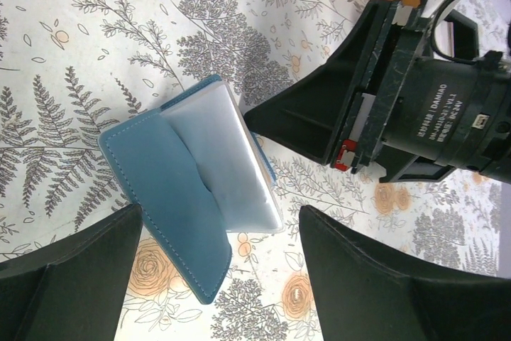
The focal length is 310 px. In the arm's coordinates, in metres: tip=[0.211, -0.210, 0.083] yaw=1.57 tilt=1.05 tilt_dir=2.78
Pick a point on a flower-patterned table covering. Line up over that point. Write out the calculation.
Flower-patterned table covering: at (45, 69)
Spot straight below the gripper: (192, 209)
Error right in the image ≈ -0.076 m
Error up in the image ≈ 0.084 m
Image right, in the arm's axes = (cos(yaw), sin(yaw)) = (cos(1.57), sin(1.57)) = (0.001, 1.000)
Image up, in the arm's axes = (-sin(yaw), cos(yaw)) = (-1.000, 0.001)
Move = error right · image right + error up · image up = -0.076 · (0.001, 1.000) + 0.084 · (-1.000, 0.001) = (-0.084, -0.076) m
Target = tip + move = (0.211, -0.210) + (-0.084, -0.076) = (0.127, -0.286) m
Distance to move = √((-0.084)² + (-0.076)²) = 0.113 m
Lined up before the move (within 0.02 m)? 0.113 ≥ 0.02, so no
